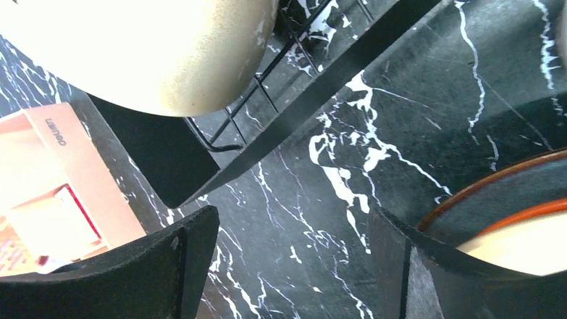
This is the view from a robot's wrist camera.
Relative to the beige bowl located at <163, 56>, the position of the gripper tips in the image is lower.
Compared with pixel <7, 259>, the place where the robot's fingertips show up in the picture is higher.
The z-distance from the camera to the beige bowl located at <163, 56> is 10.9 cm.
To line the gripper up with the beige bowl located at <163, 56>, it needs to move 4.2 cm left.
